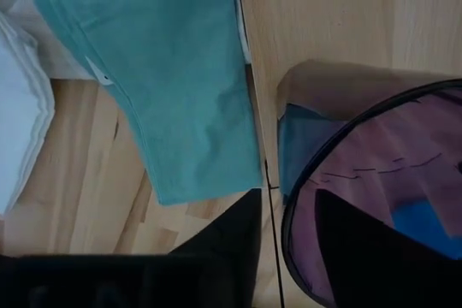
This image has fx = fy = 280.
After mirroring the image top-to-bottom, is the teal cloth seen at [160, 44] on the right or left side?
Left
If a grasp were aimed at the exact centre of this view, on which side of the teal cloth seen at [160, 44] would the gripper close, left or right?
Right
